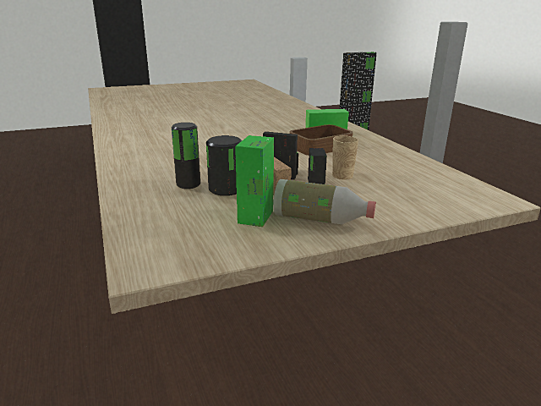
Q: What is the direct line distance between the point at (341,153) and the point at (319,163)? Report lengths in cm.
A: 7.5 centimeters.
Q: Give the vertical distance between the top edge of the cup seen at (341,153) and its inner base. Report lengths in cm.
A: 8.4 centimeters.
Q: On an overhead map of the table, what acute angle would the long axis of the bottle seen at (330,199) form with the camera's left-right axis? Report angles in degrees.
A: 18 degrees.
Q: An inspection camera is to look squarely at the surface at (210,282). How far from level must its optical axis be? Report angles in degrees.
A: 0 degrees.
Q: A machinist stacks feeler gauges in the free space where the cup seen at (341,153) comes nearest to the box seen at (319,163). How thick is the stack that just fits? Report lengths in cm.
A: 2.9 centimeters.
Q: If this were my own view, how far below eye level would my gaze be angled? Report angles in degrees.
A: 25 degrees.
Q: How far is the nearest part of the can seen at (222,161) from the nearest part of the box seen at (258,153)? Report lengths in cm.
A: 6.9 centimeters.
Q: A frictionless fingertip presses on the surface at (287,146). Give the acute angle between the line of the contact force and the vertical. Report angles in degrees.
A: 90 degrees.
